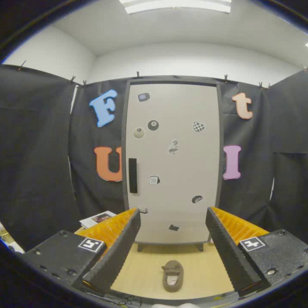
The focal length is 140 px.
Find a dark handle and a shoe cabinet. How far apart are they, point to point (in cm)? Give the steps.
Dark handle: pixel (132, 175), depth ≈ 51.9 cm
Shoe cabinet: pixel (173, 162), depth ≈ 52.2 cm
Difference across the image ≈ 16.7 cm
Depth difference = 52.2 − 51.9 = 0.3 cm
Total distance = √(difference across the image² + depth difference²) = √(16.7² + 0.3²) = 16.7 cm
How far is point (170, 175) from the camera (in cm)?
52.6
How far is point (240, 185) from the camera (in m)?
1.070
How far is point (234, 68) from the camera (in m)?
1.058
